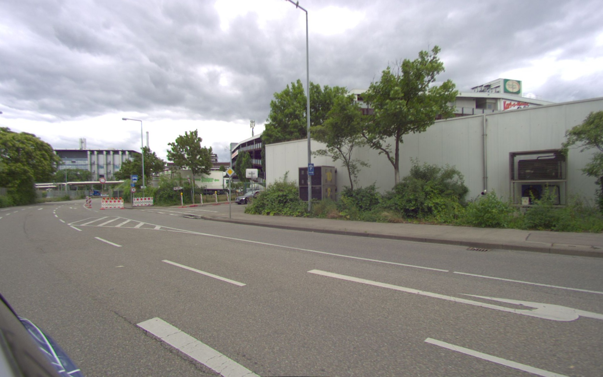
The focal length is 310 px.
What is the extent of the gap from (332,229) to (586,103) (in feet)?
35.4

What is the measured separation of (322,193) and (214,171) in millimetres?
29888

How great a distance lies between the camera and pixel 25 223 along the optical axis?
16905 mm

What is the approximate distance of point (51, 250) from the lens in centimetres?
832

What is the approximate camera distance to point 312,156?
20378mm

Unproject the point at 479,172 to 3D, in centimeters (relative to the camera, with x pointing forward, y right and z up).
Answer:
(1430, 834, 67)

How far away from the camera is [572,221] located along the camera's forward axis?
32.3ft

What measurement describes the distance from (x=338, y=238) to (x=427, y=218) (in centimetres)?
458

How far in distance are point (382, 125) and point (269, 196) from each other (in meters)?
8.85

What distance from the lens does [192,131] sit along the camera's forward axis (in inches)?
1554

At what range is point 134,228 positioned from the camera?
1376 centimetres

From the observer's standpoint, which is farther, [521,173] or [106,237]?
[521,173]

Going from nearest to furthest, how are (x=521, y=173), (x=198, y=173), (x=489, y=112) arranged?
(x=521, y=173) → (x=489, y=112) → (x=198, y=173)

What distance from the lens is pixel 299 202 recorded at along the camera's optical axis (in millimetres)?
18832

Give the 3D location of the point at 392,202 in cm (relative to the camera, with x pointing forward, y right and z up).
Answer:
(1381, 423, -63)

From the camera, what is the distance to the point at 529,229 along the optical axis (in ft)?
32.9

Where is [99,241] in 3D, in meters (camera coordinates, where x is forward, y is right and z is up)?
(10.01, -6.31, -1.68)

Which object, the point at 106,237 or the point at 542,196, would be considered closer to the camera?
the point at 106,237

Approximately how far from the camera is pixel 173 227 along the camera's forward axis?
14024 millimetres

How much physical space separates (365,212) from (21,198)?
59135 millimetres

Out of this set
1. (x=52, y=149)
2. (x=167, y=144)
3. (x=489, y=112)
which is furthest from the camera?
(x=52, y=149)

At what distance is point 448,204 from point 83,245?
1327 centimetres

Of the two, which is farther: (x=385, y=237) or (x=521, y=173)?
(x=521, y=173)
